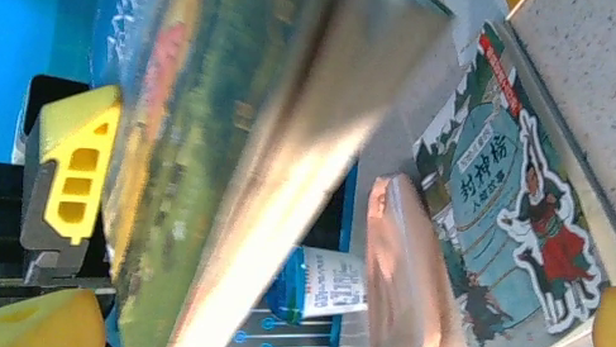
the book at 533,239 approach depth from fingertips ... 20.1 cm
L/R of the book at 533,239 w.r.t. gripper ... right
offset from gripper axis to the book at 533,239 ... 13.0 cm to the right; 14.4 cm down
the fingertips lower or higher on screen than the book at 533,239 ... lower
